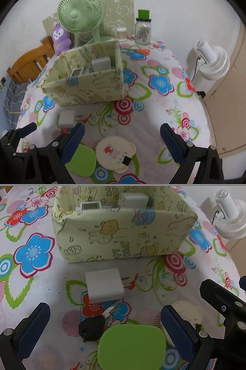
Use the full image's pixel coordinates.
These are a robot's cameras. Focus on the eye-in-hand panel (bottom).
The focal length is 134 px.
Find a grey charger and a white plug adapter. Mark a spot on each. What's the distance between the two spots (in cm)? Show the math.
Grey charger: pixel (133, 200), depth ≈ 23.4 cm
White plug adapter: pixel (104, 288), depth ≈ 16.6 cm
Offset in the image plane ≈ 16.5 cm
Depth offset = 23.4 − 16.6 = 6.8 cm
Distance = √(offset in the image plane² + depth offset²) = √(16.5² + 6.8²) = 17.8 cm
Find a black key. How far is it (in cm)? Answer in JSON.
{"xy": [92, 327], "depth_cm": 15.9}
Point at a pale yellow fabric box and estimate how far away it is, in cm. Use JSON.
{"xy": [124, 235], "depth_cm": 16.1}
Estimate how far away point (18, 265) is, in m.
0.201
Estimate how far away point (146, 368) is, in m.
0.128
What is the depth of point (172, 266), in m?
0.220
